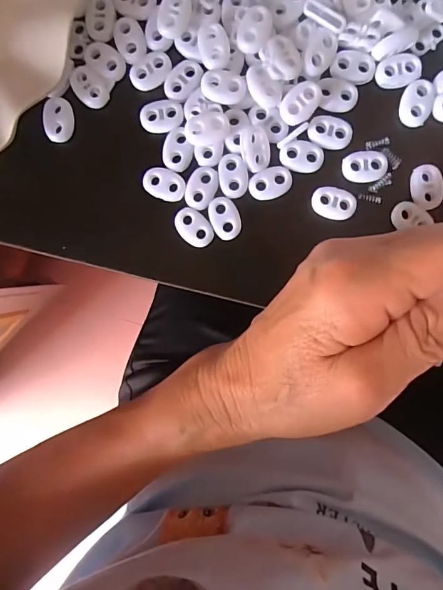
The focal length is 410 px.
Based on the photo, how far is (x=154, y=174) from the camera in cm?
21.2

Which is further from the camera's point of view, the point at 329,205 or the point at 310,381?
the point at 329,205

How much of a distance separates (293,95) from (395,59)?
56 millimetres

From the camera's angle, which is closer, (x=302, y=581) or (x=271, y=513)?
(x=302, y=581)

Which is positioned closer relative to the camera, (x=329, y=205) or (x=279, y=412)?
(x=279, y=412)

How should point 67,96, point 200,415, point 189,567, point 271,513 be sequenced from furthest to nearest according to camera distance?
point 271,513 → point 67,96 → point 189,567 → point 200,415

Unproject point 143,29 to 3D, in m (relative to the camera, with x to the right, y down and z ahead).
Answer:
(-0.040, -0.138, 0.211)

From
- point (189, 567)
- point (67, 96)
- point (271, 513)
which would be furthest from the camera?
point (271, 513)

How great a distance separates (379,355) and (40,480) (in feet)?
0.564

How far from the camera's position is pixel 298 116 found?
0.203 metres

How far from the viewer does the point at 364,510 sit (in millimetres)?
248

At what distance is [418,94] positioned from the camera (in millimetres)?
206

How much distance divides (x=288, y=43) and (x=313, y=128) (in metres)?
0.042

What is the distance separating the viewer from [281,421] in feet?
0.519

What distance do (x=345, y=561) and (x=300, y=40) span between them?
268 mm

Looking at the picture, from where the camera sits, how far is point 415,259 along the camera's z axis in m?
0.136

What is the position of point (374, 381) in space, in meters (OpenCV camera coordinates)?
(0.052, 0.029, 0.138)

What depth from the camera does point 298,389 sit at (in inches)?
5.88

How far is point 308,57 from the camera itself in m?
0.201

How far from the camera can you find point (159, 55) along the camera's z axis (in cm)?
21.1

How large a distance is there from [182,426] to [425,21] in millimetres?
231

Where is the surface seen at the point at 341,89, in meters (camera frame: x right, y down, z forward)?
(0.062, -0.106, 0.208)

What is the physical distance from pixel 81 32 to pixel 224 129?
3.74 inches
